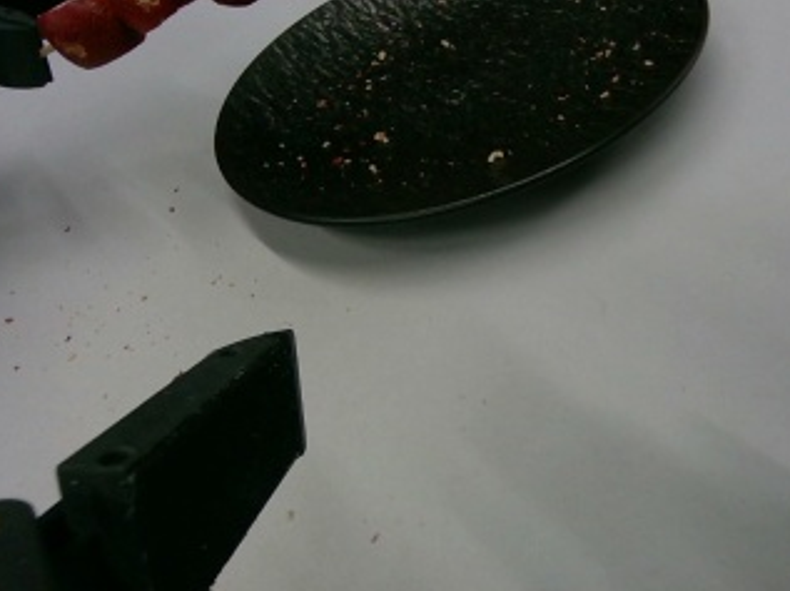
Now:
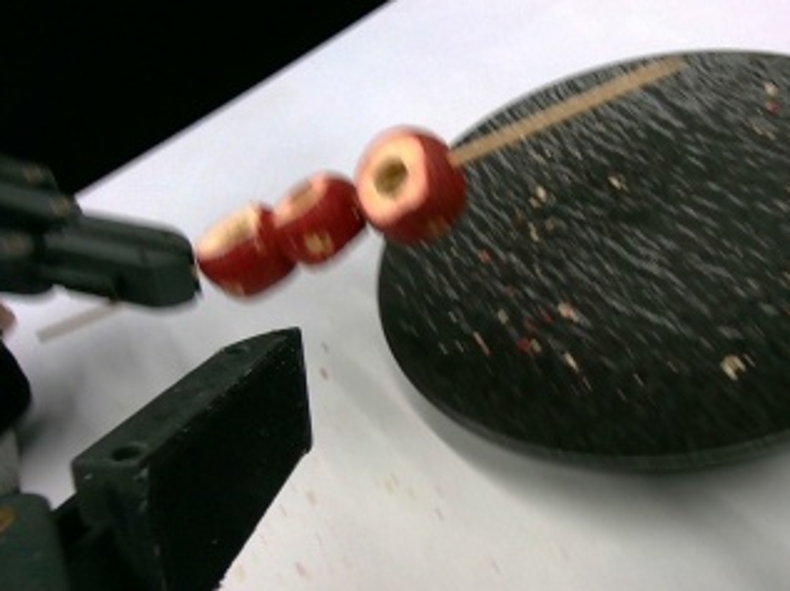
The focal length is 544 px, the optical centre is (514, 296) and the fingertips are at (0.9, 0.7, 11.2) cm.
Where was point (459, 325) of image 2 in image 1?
[286, 150]
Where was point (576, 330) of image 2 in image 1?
[384, 149]
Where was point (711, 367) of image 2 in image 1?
[481, 161]
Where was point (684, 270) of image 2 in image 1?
[483, 102]
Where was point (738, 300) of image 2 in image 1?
[517, 118]
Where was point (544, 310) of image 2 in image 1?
[362, 139]
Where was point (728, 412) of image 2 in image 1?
[480, 182]
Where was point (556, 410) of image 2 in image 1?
[348, 196]
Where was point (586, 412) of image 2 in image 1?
[372, 196]
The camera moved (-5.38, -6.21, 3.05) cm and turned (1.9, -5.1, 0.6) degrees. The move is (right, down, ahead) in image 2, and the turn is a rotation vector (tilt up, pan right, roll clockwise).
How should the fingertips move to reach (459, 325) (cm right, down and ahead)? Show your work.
Same point in image 1: (286, 150)
Lens distortion: small
Without the rotation = (286, 150) rotated by (-1.9, 5.1, -0.6) degrees = (341, 176)
Parallax in y = 176 - 325 = -149 px
Pixels from centre = 176 - 296 = -120 px
Depth = (focal length * move down - pixels from centre * move ahead) / parallax = (544 * (-6.21) - (-120) * 3.05) / (-149) = (-3378.24 - (-366)) / (-149) = -3012.24 / (-149) = 20.2 cm
Right of the camera = (x - centre x) * depth / focal length = (459 - 514) * 20.2 / 544 = -2.0 cm
Down from the camera = (y - centre y) * depth / focal length = (325 - 296) * 20.2 / 544 = 1.1 cm
From the fingertips = (right, down, depth) - fingertips = (-2.0, 1.1, 20.2) - (0.9, 0.7, 11.2) = (-2.9, 0.4, 9.0) cm
Would closing now pinch that exact spot? no
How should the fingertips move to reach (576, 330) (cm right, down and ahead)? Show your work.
Same point in image 1: (384, 149)
Lens distortion: small
Without the rotation = (384, 149) rotated by (-1.9, 5.1, -0.6) degrees = (434, 172)
Parallax in y = 172 - 330 = -158 px
Pixels from centre = 172 - 296 = -124 px
Depth = (focal length * move down - pixels from centre * move ahead) / parallax = (544 * (-6.21) - (-124) * 3.05) / (-158) = (-3378.24 - (-378.2)) / (-158) = -3000.04 / (-158) = 19.0 cm
Right of the camera = (x - centre x) * depth / focal length = (576 - 514) * 19.0 / 544 = 2.2 cm
Down from the camera = (y - centre y) * depth / focal length = (330 - 296) * 19.0 / 544 = 1.2 cm
From the fingertips = (right, down, depth) - fingertips = (2.2, 1.2, 19.0) - (0.9, 0.7, 11.2) = (1.3, 0.5, 7.8) cm
Would closing now pinch that exact spot? no
